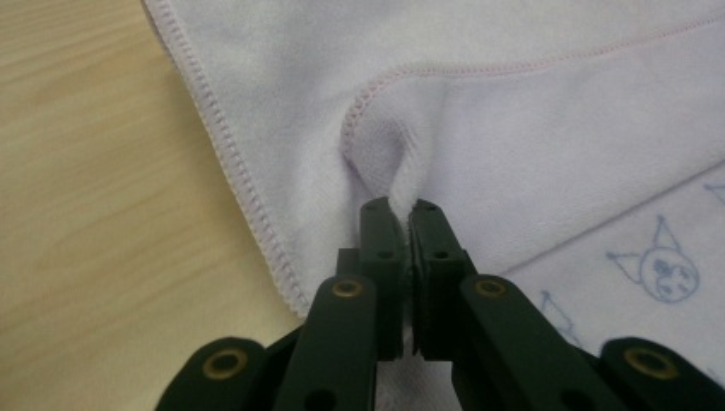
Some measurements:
**does the camera sit more than 4 centimetres from point (153, 327)**
Yes

**does the camera sit more than 6.4 centimetres from point (206, 149)**
Yes

**does the camera sit more than 14 centimetres from point (602, 91)**
Yes

**does the camera sit more than 7 centimetres from point (645, 274)**
Yes

**does the camera sit more than 22 centimetres from point (433, 194)**
No

**does the camera sit more than 30 centimetres from point (339, 47)**
No

**If I'm looking through this camera, how far away is point (435, 91)?**
14.2 centimetres

**Can you measure point (602, 91) to point (435, 91)?**
8.9 centimetres

